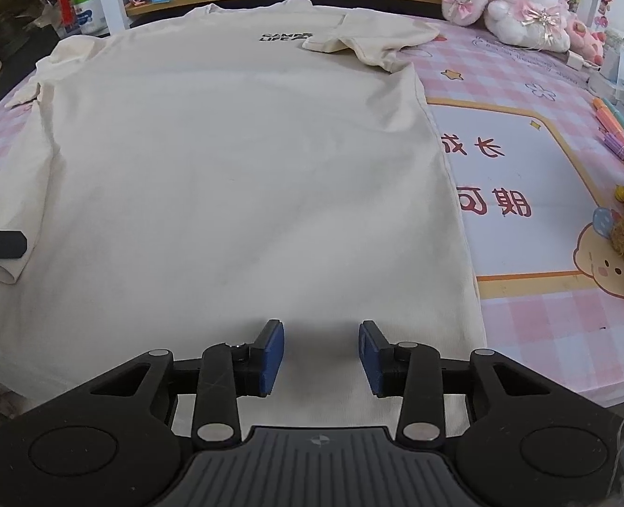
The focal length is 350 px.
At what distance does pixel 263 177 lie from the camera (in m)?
0.232

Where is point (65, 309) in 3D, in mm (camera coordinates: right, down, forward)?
(-150, 35, 173)

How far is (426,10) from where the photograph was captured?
1.597ft

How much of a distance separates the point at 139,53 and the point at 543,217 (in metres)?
0.527

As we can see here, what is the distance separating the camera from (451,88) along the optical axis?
1.023 ft

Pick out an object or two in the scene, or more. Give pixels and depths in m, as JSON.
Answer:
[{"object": "pink-and-white checked tablecloth", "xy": [540, 324], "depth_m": 0.164}, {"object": "small dark printed logo", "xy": [287, 36], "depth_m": 0.389}, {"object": "white-and-pink plush rabbit", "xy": [517, 1], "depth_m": 0.361}]

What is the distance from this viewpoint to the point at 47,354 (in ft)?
0.509

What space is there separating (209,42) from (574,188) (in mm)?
452

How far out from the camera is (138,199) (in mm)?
225

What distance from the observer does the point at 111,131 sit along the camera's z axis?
0.279 m

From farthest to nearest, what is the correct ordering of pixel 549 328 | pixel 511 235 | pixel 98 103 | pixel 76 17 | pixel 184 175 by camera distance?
pixel 76 17
pixel 98 103
pixel 184 175
pixel 511 235
pixel 549 328

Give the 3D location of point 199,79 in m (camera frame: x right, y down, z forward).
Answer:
(-0.120, -0.183, 0.326)

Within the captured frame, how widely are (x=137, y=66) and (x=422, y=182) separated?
15.36 inches

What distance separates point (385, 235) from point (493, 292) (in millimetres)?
71

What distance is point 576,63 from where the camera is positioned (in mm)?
389

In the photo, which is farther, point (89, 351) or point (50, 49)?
point (50, 49)

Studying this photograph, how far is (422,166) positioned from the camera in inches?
9.31

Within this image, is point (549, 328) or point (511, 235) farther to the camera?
point (511, 235)
